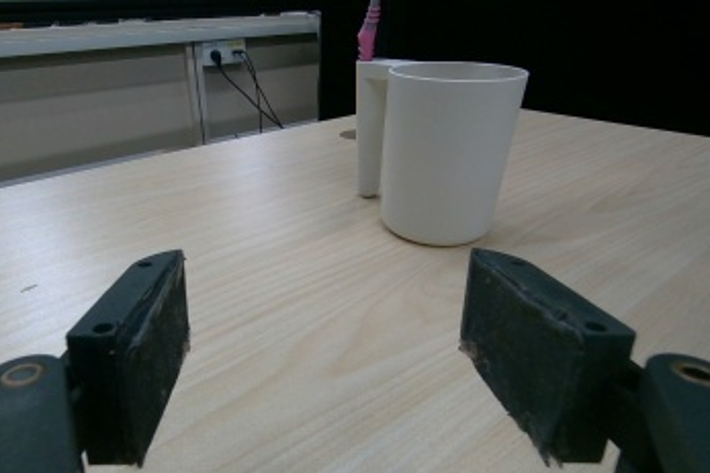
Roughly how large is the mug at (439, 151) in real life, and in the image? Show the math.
Real size ≈ 11.8 cm
Endpoints: (437, 244), (442, 62)
Size in the image = √((442 - 437)² + (244 - 62)²) = 182 px
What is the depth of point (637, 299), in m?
0.22
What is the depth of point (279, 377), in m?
0.18
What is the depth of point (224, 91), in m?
1.74
